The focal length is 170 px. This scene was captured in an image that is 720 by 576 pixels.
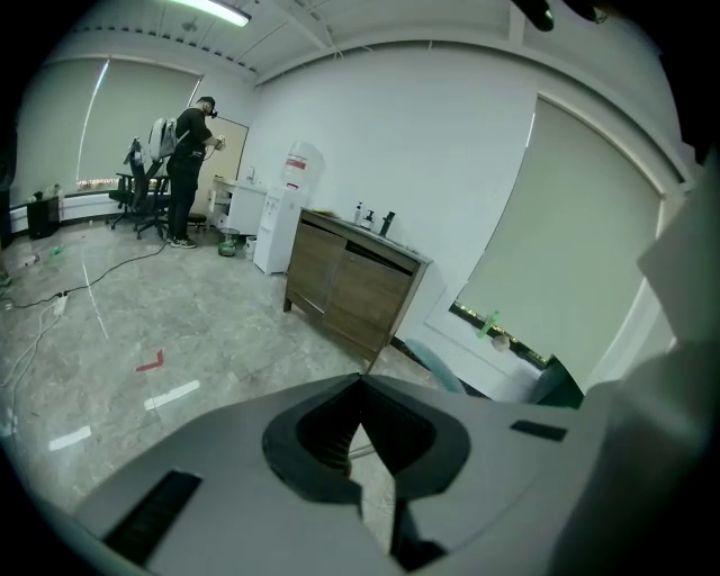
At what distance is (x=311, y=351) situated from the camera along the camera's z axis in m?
1.029

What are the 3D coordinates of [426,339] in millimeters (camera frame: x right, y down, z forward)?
(535, 379, 1238)

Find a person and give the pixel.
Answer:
(191, 170)

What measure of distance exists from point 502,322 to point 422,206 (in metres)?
1.069

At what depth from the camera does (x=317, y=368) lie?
93.8 cm

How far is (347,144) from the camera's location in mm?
1239

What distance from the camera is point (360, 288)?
2.840ft

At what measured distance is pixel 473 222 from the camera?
937mm

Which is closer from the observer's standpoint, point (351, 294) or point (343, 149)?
point (351, 294)

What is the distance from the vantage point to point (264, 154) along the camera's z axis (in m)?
1.830

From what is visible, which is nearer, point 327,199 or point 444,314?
point 444,314

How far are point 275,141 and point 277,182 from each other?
3.401 ft

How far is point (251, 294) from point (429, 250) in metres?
1.430

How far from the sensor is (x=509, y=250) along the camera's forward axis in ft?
3.194

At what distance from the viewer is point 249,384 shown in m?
0.680

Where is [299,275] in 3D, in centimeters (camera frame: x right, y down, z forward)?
(-38.8, -10.3, 109.4)

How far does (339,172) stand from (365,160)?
0.871 feet

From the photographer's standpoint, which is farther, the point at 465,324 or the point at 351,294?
the point at 465,324
